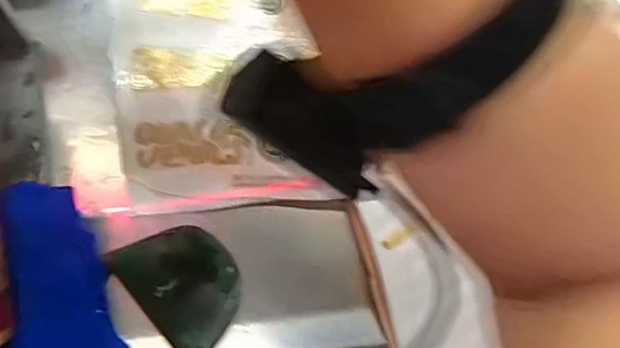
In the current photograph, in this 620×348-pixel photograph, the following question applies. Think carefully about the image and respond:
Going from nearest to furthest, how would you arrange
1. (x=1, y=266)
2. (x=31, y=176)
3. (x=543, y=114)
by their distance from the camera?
(x=543, y=114) < (x=1, y=266) < (x=31, y=176)

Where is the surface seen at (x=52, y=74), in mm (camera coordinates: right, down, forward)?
(-165, -64, 351)

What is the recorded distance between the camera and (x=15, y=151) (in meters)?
0.329

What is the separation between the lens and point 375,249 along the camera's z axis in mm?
346

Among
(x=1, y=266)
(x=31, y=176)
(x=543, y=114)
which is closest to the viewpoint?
(x=543, y=114)

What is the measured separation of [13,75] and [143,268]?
0.481ft

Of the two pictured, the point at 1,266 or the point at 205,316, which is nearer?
the point at 1,266

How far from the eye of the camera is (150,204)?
13.51 inches

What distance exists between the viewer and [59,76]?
0.353 meters

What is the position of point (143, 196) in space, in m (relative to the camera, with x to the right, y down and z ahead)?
(-0.102, 0.014, 0.343)

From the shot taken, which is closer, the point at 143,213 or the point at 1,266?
the point at 1,266

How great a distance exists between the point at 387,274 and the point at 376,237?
22 mm

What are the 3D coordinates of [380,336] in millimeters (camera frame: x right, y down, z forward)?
(39, 94, 346)

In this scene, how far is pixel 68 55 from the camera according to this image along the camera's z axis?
0.356m

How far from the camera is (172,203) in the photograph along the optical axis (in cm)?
34.5

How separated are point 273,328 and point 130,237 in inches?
3.98

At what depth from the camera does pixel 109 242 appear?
33.4 centimetres

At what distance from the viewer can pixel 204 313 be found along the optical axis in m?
0.329

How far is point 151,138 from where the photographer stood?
342mm

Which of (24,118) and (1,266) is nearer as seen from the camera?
(1,266)

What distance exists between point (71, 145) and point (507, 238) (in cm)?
26.7

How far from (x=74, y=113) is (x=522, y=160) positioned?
11.15 inches
